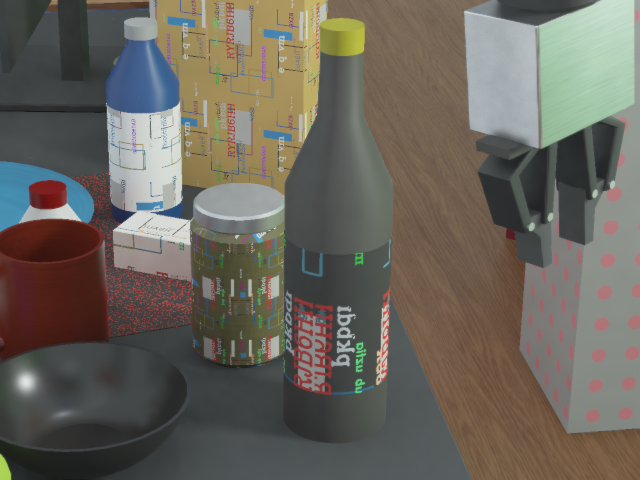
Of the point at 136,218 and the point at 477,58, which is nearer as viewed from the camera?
the point at 477,58

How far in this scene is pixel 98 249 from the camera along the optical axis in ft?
3.933

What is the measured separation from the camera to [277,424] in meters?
1.171

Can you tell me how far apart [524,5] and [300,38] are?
0.715 metres

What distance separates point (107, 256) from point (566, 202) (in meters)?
0.659

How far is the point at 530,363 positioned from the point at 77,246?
5.541 feet

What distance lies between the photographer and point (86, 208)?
58.26 inches

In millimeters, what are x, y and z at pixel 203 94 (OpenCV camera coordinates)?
(-113, -141, 1542)

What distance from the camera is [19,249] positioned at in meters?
1.243

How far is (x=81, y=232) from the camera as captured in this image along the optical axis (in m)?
1.244

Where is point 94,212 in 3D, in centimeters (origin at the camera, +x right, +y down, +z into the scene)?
(-21.6, -2.6, 152.3)

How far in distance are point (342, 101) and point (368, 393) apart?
21.7cm

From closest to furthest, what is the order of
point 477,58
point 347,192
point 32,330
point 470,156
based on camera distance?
1. point 477,58
2. point 347,192
3. point 32,330
4. point 470,156

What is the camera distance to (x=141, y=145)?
1459mm

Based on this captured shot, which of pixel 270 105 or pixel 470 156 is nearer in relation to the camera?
pixel 270 105

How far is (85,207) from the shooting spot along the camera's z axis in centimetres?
148.3

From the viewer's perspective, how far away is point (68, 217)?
1269 mm
